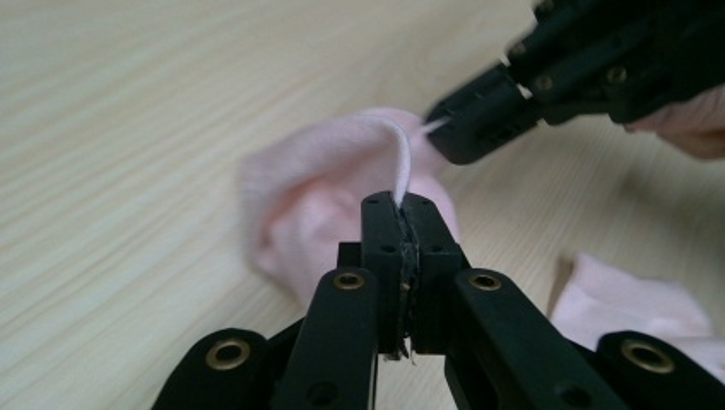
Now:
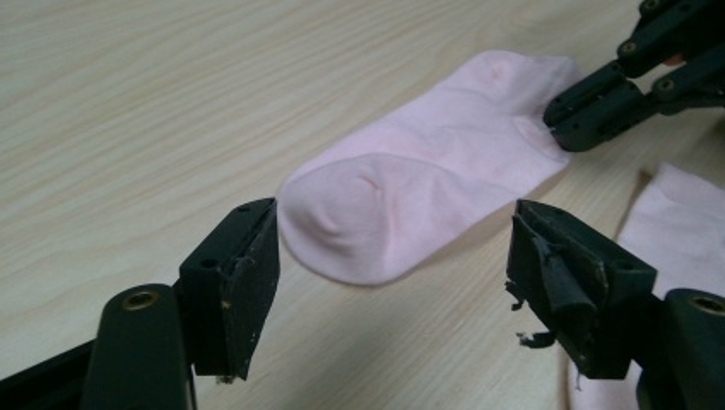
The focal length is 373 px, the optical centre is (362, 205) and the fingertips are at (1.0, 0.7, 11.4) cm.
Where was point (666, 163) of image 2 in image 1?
[583, 254]
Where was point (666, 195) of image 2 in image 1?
[586, 294]
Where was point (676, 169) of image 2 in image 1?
[594, 262]
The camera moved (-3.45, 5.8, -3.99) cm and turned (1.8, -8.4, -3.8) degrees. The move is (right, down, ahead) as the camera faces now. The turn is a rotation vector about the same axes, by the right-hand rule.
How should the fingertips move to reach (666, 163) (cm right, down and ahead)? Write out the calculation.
Same point in image 1: (583, 254)
Lens distortion: small
Corrected for the turn = (583, 254) rotated by (-1.8, 8.4, 3.8) degrees = (661, 290)
Parallax in y = 290 - 163 = 127 px
Pixels from centre = 290 - 205 = 85 px
Depth = (focal length * move down - pixels from centre * move ahead) / parallax = (373 * 5.8 - 85 * (-3.99)) / 127 = (2163.4 - (-339.15)) / 127 = 2502.55 / 127 = 19.7 cm
Right of the camera: about 16.2 cm
Down from the camera: about -2.3 cm
Offset = (right, down, depth) - fingertips = (16.2, -2.3, 19.7) - (1.0, 0.7, 11.4) = (15.2, -3.0, 8.3) cm
Would closing now pinch that exact spot? no
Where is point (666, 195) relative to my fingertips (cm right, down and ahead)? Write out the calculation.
Same point in image 1: (586, 294)
Lens distortion: small
Corrected for the turn = (586, 294) rotated by (-1.8, 8.4, 3.8) degrees = (663, 335)
Parallax in y = 335 - 195 = 140 px
Pixels from centre = 335 - 205 = 130 px
Depth = (focal length * move down - pixels from centre * move ahead) / parallax = (373 * 5.8 - 130 * (-3.99)) / 140 = (2163.4 - (-518.7)) / 140 = 2682.1 / 140 = 19.2 cm
Right of the camera = (x - centre x) * depth / focal length = (666 - 362) * 19.2 / 373 = 15.6 cm
Down from the camera = (y - centre y) * depth / focal length = (195 - 205) * 19.2 / 373 = -0.5 cm
Offset = (right, down, depth) - fingertips = (15.6, -0.5, 19.2) - (1.0, 0.7, 11.4) = (14.6, -1.2, 7.8) cm
Would closing now pinch that exact spot? no
